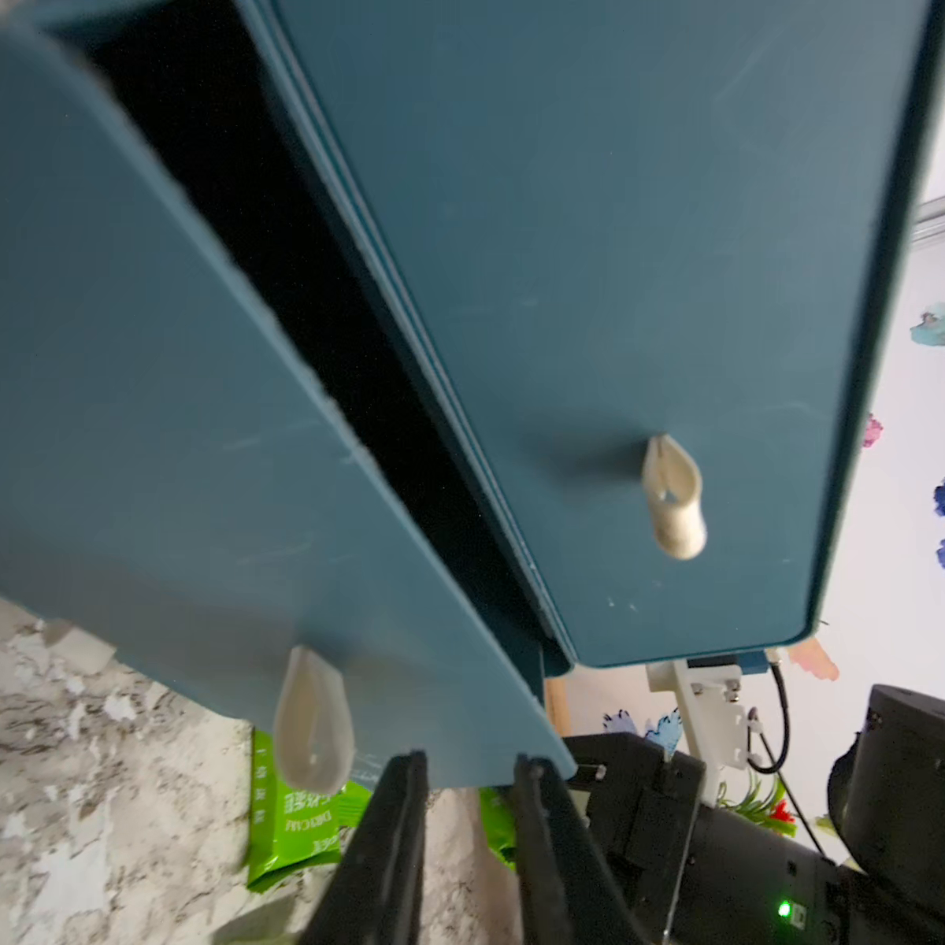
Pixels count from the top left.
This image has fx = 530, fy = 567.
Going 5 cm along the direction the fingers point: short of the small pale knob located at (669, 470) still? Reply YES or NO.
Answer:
NO
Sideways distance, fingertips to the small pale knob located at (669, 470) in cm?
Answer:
3.7 cm to the right or so.
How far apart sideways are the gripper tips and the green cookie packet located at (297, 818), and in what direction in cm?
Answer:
7.5 cm to the left, approximately.
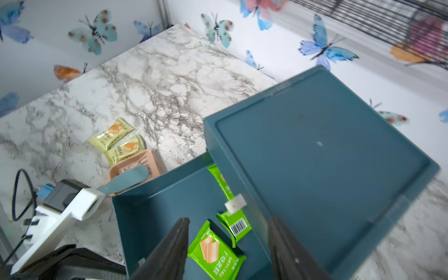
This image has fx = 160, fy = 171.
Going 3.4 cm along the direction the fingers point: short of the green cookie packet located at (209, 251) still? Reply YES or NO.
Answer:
YES
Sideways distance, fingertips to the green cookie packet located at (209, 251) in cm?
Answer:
2.5 cm to the left or so.
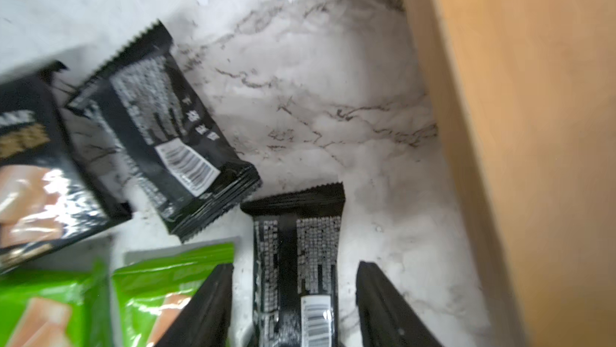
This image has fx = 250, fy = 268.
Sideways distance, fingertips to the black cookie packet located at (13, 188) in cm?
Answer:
11.0 cm to the left or so.
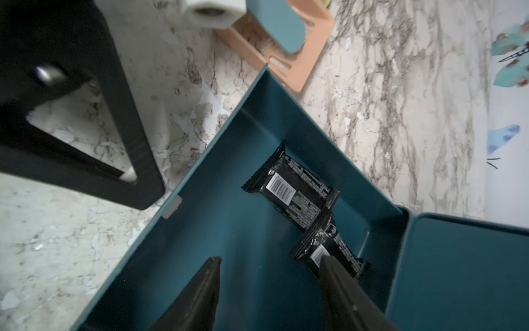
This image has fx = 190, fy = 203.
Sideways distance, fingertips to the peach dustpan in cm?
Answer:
1.4 cm to the left or so.
